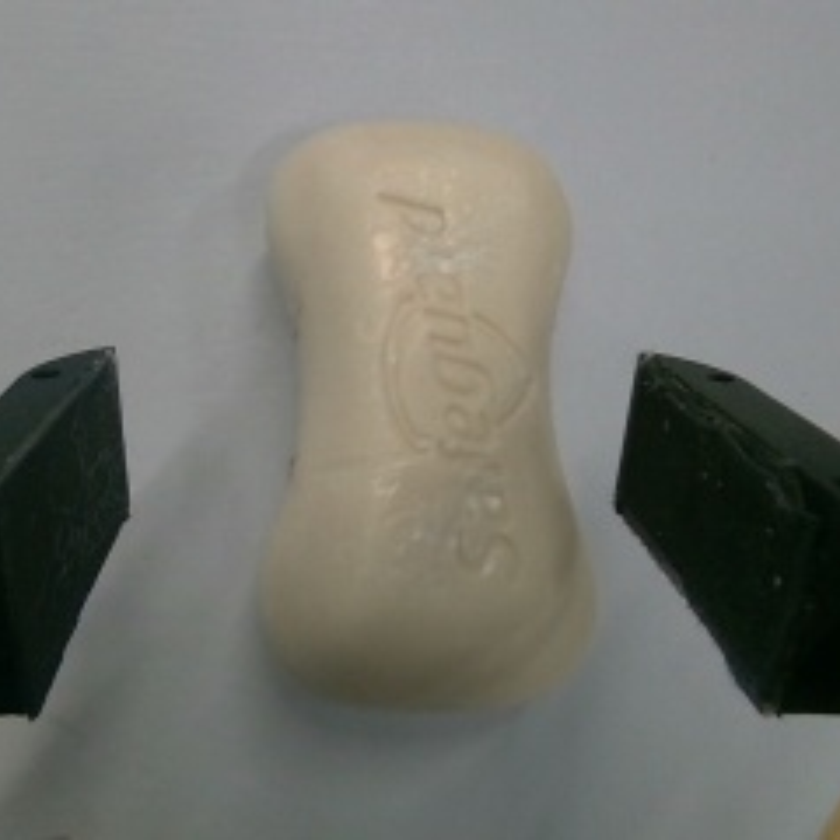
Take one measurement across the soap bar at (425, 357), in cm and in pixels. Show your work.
Actual size ~ 8.8 cm
Endpoints: (425, 124), (425, 708)
Size in pixels = 708 - 124 = 584 px
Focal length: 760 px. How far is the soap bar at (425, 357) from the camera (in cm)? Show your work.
Depth = focal length * actual size / size in pixels = 760 * 8.8 / 584 = 11.5 cm
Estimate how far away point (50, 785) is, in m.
0.120
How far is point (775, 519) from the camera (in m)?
0.076
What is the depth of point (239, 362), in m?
0.138
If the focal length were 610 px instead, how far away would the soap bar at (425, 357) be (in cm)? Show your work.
Depth = focal length * actual size / size in pixels = 610 * 8.8 / 584 = 9.2 cm
